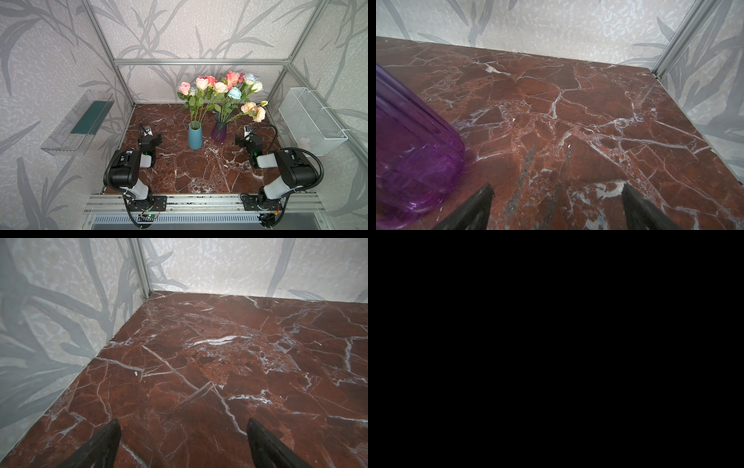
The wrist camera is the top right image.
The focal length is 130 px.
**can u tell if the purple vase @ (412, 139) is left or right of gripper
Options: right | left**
left

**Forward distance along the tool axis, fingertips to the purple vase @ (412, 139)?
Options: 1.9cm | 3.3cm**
3.3cm

